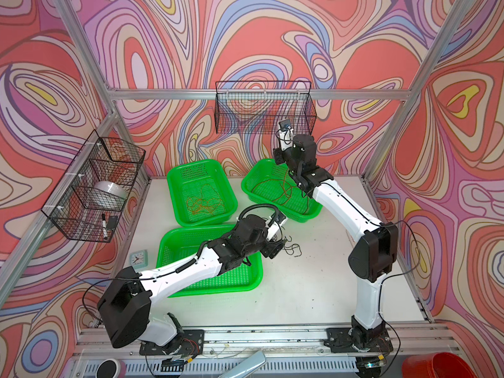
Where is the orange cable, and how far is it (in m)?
(209, 201), 1.117 m
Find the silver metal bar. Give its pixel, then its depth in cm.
(251, 364), 66.3 cm
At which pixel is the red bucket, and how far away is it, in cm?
(433, 363), 59.0 cm
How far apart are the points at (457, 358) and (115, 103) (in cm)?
139.2
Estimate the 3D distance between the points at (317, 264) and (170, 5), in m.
1.044
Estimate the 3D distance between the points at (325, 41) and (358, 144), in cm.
52.2
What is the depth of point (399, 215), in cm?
102.3
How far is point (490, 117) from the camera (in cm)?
64.4
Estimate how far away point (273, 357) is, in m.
0.728
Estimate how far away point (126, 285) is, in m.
0.467
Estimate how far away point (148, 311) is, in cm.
42.4
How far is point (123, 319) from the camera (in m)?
0.410
